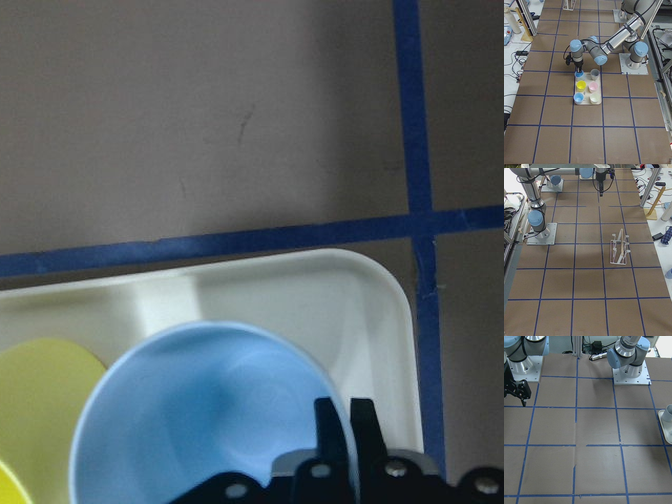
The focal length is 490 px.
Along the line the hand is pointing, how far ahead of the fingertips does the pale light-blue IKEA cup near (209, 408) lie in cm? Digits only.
3.6
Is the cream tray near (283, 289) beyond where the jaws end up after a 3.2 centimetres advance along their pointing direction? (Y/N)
Y.
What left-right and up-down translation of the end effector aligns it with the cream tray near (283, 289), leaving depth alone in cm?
left 2.3 / up 3.5
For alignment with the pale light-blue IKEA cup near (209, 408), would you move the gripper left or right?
left
